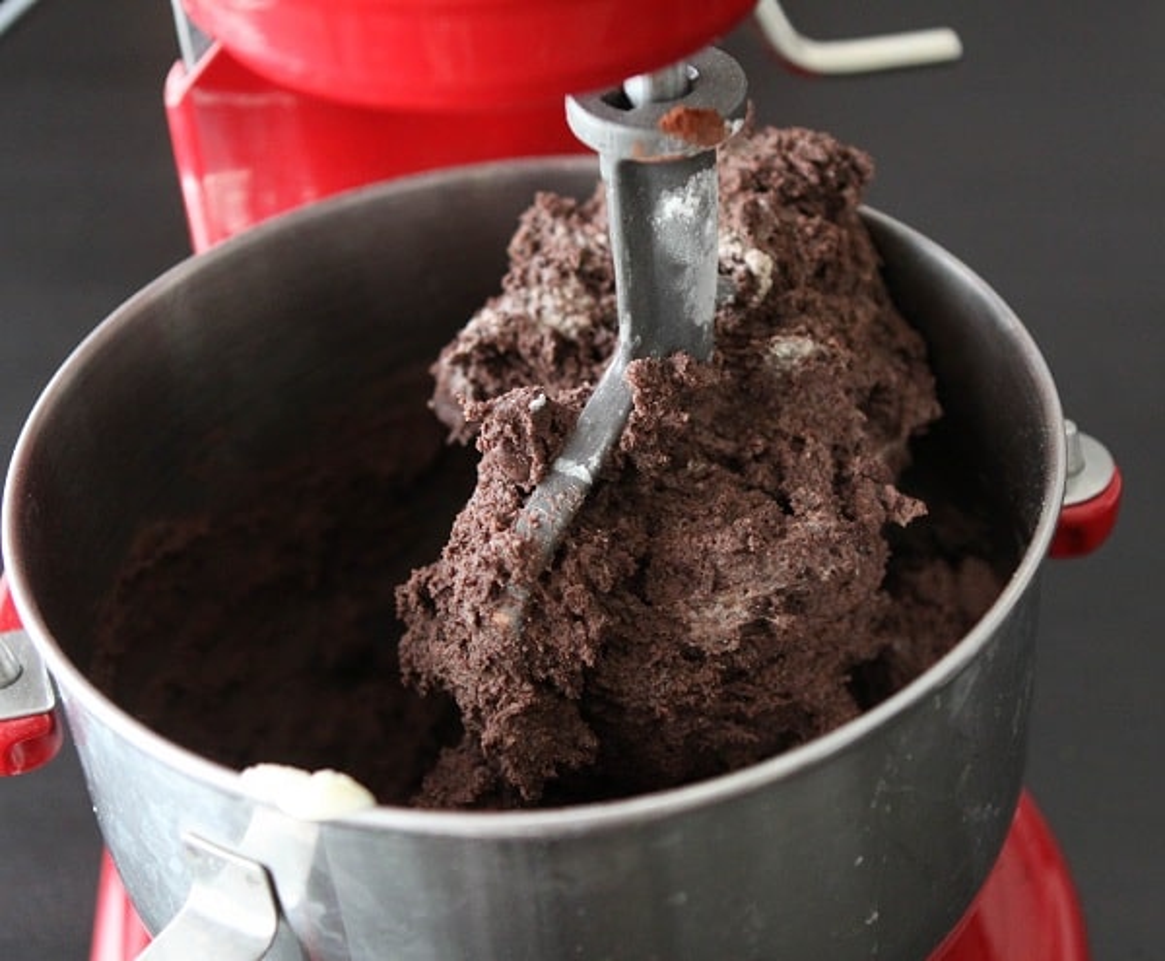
1. What's the chocolate cookie dough's width? Round it.
0.13 metres.
